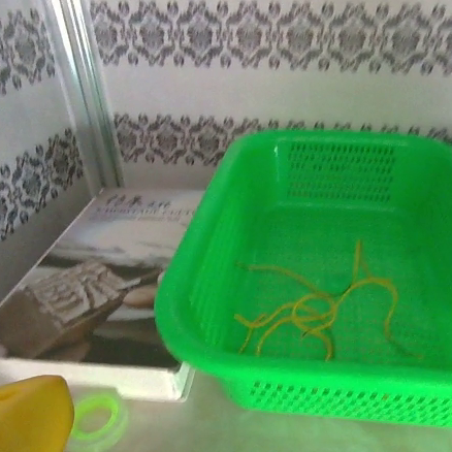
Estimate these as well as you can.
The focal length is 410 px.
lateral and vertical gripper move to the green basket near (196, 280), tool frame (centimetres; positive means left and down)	[+5.8, +8.2]
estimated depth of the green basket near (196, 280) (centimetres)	30.6
